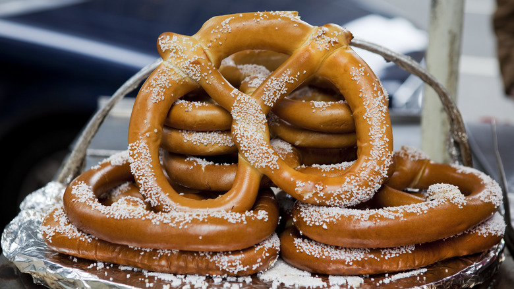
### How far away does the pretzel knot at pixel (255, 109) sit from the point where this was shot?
45.7 cm

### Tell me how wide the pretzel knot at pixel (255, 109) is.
16.5 cm

